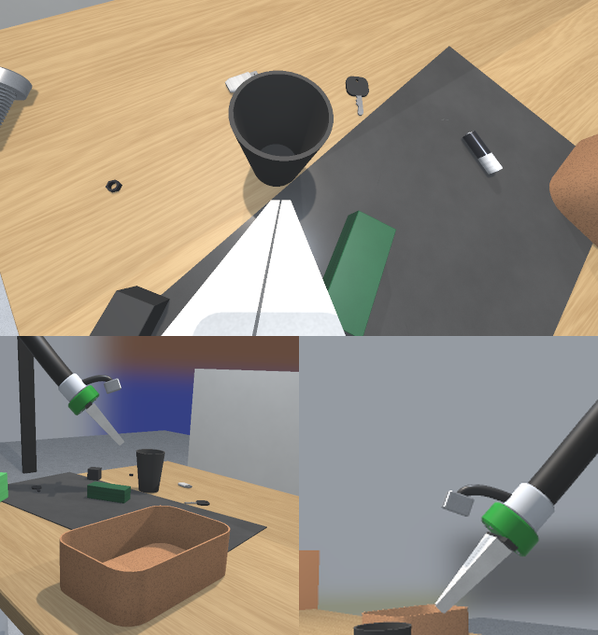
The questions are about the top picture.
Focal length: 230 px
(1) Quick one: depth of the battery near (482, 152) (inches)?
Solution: roughly 10.3 in
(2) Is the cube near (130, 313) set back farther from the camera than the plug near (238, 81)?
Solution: no
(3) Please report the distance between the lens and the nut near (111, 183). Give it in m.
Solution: roughly 0.210 m
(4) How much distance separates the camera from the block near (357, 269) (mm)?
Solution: roughly 185 mm
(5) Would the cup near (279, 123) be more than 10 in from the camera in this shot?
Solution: no
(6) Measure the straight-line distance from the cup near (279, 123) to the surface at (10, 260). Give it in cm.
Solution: roughly 23.8 cm
